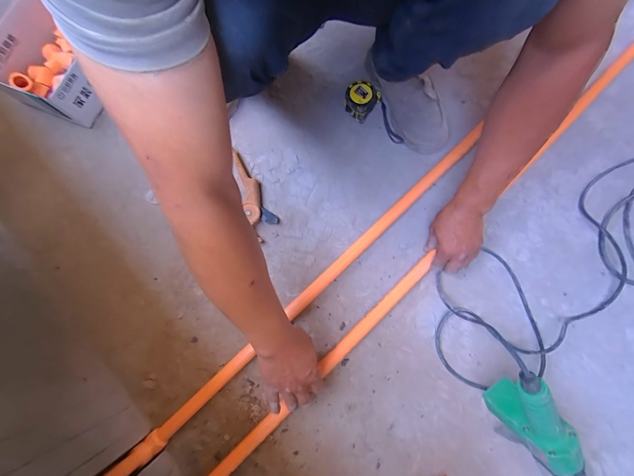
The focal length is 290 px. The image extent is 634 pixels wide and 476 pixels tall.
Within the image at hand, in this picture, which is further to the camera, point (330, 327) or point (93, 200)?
point (93, 200)

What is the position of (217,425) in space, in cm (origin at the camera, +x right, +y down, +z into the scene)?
(-18.5, 34.9, 53.3)

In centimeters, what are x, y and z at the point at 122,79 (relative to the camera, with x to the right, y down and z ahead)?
(-13.9, -11.2, 20.3)

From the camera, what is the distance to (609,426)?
1.774 feet

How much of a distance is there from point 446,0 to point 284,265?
46.2 centimetres

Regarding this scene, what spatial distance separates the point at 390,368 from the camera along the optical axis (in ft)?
1.825

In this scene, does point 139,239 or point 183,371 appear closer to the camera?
point 183,371

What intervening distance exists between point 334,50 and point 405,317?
64.0 cm

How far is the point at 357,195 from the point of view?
0.619 meters

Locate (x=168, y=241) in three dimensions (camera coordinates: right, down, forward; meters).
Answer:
(-0.318, 0.008, 0.612)

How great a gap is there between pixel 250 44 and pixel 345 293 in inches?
17.76

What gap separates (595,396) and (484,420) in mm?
224

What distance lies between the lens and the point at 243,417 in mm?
534

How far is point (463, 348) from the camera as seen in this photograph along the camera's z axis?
21.99 inches

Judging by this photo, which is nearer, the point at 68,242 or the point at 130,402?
the point at 130,402

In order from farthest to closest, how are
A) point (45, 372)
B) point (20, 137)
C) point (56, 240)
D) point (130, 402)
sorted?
point (20, 137), point (56, 240), point (130, 402), point (45, 372)

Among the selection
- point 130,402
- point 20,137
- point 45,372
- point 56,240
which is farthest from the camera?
point 20,137

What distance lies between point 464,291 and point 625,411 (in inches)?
14.21

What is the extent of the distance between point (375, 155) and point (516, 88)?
11.74 inches

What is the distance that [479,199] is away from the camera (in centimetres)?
46.6

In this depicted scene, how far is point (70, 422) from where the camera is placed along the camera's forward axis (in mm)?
427

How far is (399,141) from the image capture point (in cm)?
64.6

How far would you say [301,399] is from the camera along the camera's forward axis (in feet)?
1.505
